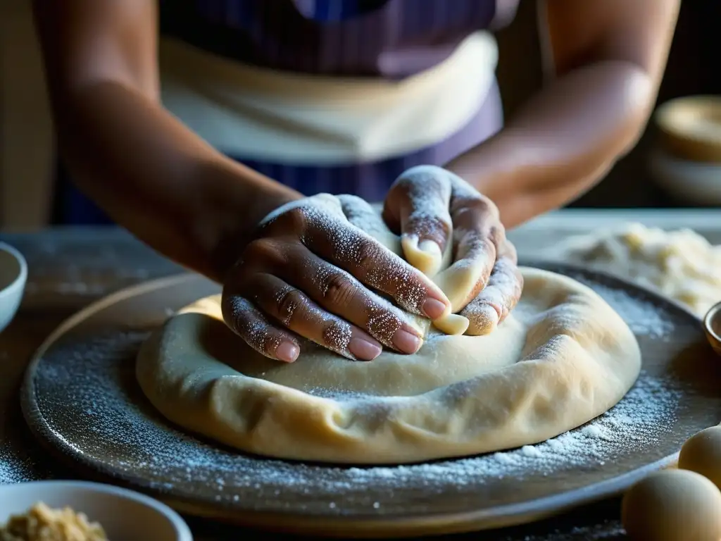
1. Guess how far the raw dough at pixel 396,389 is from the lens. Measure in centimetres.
The depth is 93.1 cm.
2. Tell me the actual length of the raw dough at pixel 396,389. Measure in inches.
I'd guess 13.0 in.
